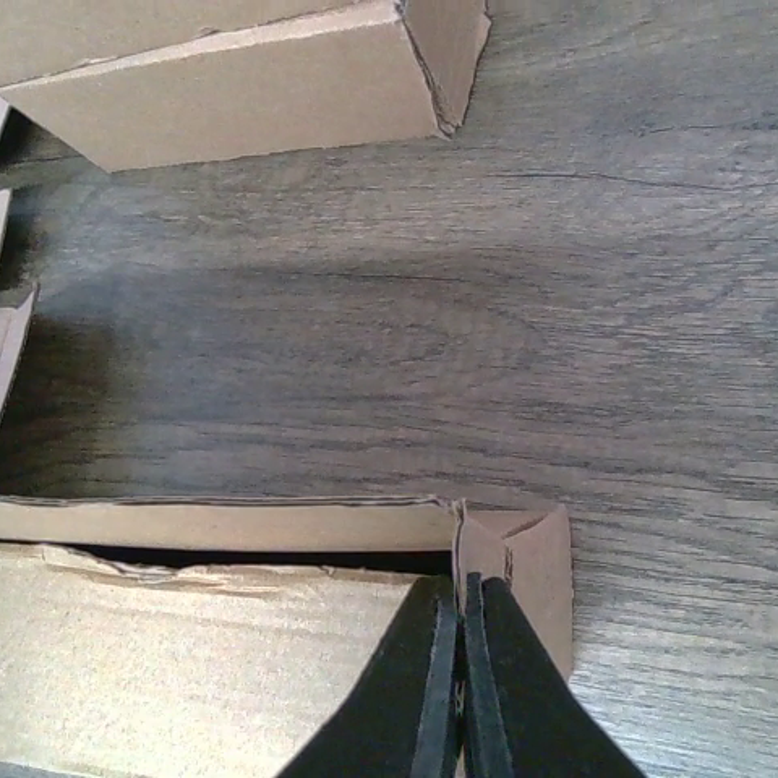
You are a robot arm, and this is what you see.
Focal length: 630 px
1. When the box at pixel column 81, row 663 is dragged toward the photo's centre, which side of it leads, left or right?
Right.
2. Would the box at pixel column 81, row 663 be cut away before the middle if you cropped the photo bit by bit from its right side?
No.
